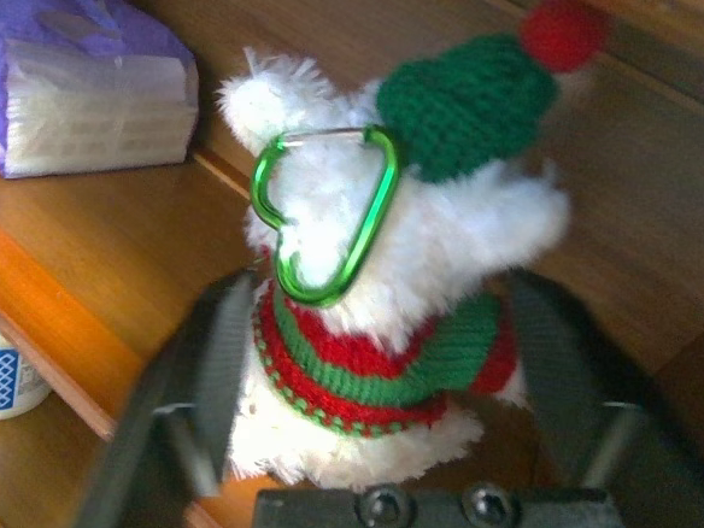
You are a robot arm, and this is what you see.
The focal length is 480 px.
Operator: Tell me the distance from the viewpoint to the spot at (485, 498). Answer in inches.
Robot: 2.6
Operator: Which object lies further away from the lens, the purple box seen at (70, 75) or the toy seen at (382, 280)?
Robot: purple box
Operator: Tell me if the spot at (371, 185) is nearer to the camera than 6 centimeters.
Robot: no
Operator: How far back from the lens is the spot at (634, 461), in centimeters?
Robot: 7.3
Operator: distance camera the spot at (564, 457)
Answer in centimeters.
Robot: 8.4
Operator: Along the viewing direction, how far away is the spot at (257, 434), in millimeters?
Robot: 149
